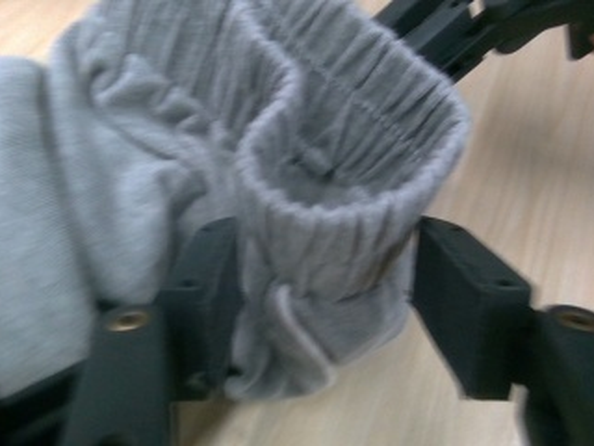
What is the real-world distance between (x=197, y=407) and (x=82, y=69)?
0.13 m

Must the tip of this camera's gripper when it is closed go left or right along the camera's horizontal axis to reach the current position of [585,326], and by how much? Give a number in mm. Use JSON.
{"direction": "right", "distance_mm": 39}

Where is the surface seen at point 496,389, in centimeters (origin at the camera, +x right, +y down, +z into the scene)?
(3.5, 2.9, 7.1)

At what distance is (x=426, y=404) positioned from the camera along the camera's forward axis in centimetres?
15.9

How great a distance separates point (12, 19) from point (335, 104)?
9.28 inches

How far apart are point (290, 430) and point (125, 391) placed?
0.11m

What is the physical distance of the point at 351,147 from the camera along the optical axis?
123 millimetres

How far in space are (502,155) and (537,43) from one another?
0.12 metres

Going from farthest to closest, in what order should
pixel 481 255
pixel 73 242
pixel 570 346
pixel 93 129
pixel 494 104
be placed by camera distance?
1. pixel 494 104
2. pixel 93 129
3. pixel 73 242
4. pixel 481 255
5. pixel 570 346

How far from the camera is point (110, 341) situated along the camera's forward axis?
6.3 centimetres

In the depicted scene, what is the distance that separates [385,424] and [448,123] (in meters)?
0.11

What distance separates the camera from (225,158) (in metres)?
0.14

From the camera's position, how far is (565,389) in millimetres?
56

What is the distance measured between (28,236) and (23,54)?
0.18m

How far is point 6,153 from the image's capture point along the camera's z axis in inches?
4.26

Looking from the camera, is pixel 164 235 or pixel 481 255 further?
pixel 164 235

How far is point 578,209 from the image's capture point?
215 millimetres

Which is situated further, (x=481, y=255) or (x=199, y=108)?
(x=199, y=108)

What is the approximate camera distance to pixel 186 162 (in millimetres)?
144

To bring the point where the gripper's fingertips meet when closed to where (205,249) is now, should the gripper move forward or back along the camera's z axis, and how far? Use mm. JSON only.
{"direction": "back", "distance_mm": 27}

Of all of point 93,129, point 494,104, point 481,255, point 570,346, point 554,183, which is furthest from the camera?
point 494,104

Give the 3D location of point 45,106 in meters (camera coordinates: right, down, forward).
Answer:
(-0.082, -0.038, 0.129)

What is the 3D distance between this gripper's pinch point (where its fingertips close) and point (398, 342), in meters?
0.08

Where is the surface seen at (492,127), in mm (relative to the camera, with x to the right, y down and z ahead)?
(115, -56, 238)

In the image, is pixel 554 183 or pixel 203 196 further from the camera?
pixel 554 183

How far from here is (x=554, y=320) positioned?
0.216ft

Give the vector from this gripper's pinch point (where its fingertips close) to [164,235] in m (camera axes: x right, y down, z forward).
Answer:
(-0.049, -0.004, 0.014)
